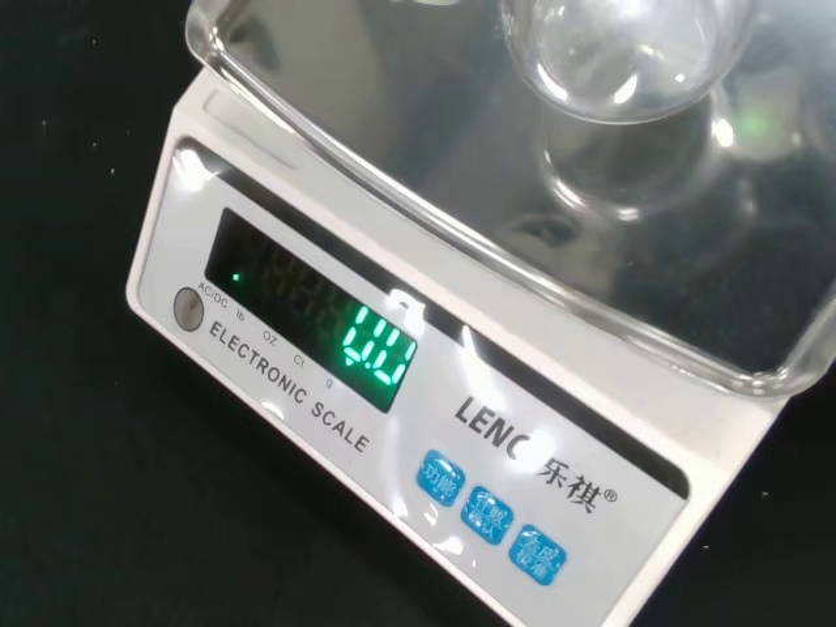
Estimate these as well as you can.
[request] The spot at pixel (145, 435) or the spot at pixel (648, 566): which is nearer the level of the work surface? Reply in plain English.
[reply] It's the spot at pixel (145, 435).
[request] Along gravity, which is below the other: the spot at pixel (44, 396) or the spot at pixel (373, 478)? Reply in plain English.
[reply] The spot at pixel (44, 396) is lower.
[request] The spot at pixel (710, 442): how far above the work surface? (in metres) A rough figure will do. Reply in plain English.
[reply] It's 0.06 m up.
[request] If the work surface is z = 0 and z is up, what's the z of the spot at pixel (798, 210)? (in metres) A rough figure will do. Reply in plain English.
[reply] It's 0.07 m up.
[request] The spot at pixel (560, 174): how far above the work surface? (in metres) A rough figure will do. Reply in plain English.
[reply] Its height is 0.07 m.
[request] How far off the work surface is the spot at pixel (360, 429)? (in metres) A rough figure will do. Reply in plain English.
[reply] Its height is 0.03 m.
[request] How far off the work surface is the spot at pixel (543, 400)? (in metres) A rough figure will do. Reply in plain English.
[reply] It's 0.05 m up.
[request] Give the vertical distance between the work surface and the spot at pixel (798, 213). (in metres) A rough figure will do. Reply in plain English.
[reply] Its height is 0.07 m.
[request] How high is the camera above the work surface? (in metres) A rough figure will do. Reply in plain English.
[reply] The camera is at 0.25 m.
